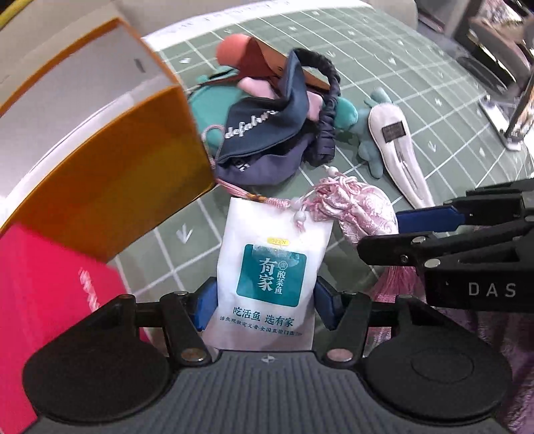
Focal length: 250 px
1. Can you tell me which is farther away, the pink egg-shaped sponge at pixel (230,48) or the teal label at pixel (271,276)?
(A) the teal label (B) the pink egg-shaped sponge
B
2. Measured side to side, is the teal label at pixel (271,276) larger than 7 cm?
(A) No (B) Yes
A
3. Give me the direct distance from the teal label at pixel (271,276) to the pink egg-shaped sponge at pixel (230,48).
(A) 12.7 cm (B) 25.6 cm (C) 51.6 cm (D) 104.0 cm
B
